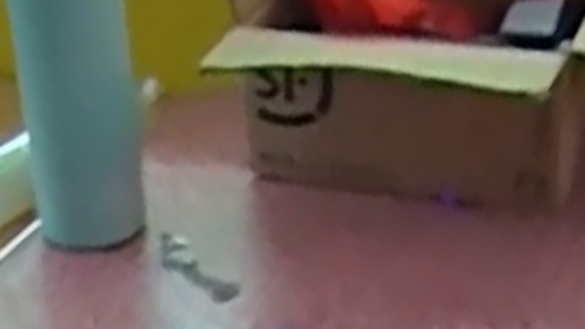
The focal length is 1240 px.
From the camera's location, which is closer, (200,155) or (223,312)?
(223,312)

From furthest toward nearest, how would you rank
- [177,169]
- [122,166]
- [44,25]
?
[177,169] → [122,166] → [44,25]

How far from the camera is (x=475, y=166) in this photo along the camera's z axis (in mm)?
737

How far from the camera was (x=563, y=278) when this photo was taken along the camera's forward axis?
0.687 meters

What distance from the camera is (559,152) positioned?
72.5cm

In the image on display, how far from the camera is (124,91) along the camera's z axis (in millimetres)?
707

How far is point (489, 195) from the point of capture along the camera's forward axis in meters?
0.757

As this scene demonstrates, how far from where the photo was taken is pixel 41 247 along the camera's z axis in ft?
2.424

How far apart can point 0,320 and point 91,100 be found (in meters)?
0.134

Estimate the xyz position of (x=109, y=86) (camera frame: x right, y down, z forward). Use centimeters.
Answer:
(-10.4, -4.4, 69.9)

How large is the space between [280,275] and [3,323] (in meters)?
0.155

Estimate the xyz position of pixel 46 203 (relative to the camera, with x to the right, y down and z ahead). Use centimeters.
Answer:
(-14.6, 2.4, 72.3)

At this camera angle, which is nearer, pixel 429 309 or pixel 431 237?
pixel 429 309

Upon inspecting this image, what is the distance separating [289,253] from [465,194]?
0.115 m

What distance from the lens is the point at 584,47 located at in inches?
28.10

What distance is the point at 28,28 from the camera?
2.162ft

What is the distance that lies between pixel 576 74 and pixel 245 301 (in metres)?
0.225

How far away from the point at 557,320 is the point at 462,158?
0.121 m

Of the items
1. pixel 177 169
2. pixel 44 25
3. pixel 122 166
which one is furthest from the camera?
pixel 177 169

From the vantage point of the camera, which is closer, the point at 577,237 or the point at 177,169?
the point at 577,237

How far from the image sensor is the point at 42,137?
2.308 ft

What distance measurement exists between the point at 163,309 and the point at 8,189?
0.182 m

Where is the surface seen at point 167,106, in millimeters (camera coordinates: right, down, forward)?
(-91, -42, 900)
